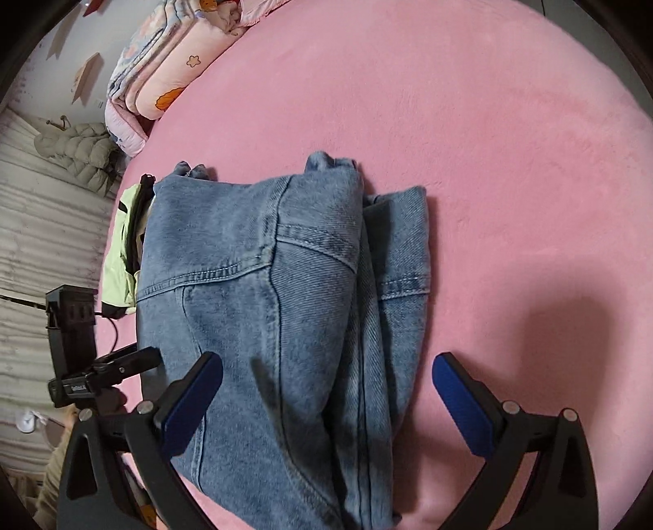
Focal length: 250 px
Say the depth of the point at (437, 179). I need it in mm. The point at (437, 179) sits about 132 mm away.
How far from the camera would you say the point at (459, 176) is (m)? Roughly 0.124 m from the viewpoint.
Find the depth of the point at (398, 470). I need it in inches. Its depth is about 4.1 in.
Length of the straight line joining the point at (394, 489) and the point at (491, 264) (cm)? Estimated: 13.4 cm.
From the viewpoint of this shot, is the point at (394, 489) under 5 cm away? No
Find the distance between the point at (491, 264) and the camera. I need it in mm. It's 107 mm away.
